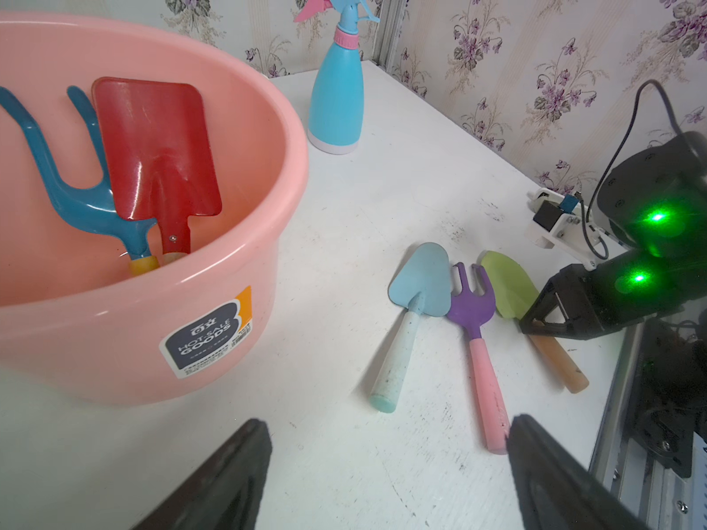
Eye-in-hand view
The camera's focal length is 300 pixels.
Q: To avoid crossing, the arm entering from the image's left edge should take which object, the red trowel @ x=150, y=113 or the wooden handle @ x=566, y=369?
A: the red trowel
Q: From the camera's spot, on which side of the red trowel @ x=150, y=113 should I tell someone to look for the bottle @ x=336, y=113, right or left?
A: right
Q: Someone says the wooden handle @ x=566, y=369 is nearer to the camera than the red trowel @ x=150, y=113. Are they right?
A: no
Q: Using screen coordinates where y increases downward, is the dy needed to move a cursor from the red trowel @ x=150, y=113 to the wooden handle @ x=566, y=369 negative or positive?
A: positive
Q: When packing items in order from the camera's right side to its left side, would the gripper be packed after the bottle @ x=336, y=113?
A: no
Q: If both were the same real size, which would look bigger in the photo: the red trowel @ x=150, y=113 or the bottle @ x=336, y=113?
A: the red trowel
